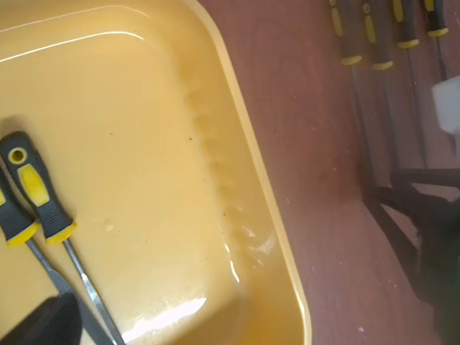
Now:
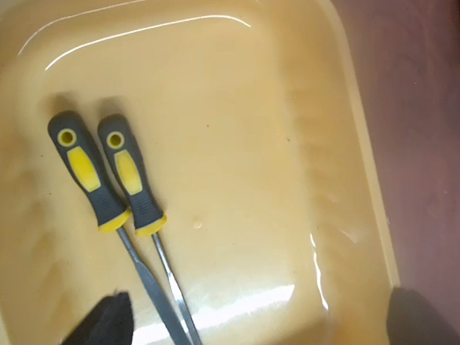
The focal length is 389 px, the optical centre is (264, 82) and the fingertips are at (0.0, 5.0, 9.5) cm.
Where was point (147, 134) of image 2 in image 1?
[50, 147]
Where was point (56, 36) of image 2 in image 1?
out of view
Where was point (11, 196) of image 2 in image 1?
out of view
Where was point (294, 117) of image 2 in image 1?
[193, 117]
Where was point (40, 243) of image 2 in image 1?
out of view
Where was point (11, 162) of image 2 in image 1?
out of view
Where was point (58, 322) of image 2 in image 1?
out of view
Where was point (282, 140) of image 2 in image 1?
[184, 139]
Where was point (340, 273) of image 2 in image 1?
[248, 251]
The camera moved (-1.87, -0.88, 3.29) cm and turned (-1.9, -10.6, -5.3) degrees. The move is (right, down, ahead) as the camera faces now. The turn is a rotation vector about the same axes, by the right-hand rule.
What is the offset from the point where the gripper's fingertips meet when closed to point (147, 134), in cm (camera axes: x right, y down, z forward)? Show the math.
Same point in image 1: (50, 147)
Lens distortion: small
Corrected for the turn = (50, 147) rotated by (1.9, 10.6, 5.3) degrees = (133, 114)
Parallax in y = 114 - 134 = -20 px
Pixels from centre = 114 - 82 = 32 px
Depth = (focal length * move down - pixels from centre * move ahead) / parallax = (389 * (-0.88) - 32 * 3.29) / (-20) = (-342.32 - 105.28) / (-20) = -447.6 / (-20) = 22.4 cm
Right of the camera ~ -6.7 cm
Down from the camera ~ 2.8 cm
Offset = (right, down, depth) - fingertips = (-6.7, 2.8, 22.4) - (0.0, 5.0, 9.5) = (-6.7, -2.2, 12.9) cm
Is that point where the fingertips would close? no
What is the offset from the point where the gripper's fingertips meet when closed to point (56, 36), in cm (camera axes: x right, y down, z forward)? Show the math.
Same point in image 1: out of view, so can't triangulate
Depth by eye ~ 19.2 cm
Right of the camera = (x - centre x) * depth / focal length = (56 - 264) * 19.2 / 389 = -10.3 cm
Down from the camera = (y - centre y) * depth / focal length = (36 - 82) * 19.2 / 389 = -2.3 cm
Offset = (right, down, depth) - fingertips = (-10.3, -2.3, 19.2) - (0.0, 5.0, 9.5) = (-10.3, -7.3, 9.7) cm
Is that point where the fingertips would close? no
